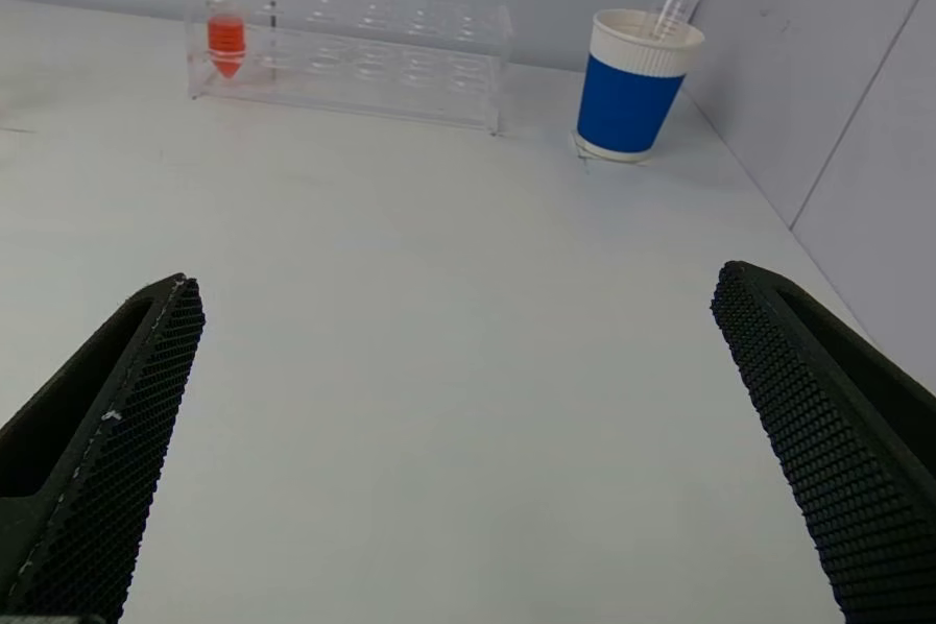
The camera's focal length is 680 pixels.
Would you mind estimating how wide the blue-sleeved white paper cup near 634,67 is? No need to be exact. 6 cm
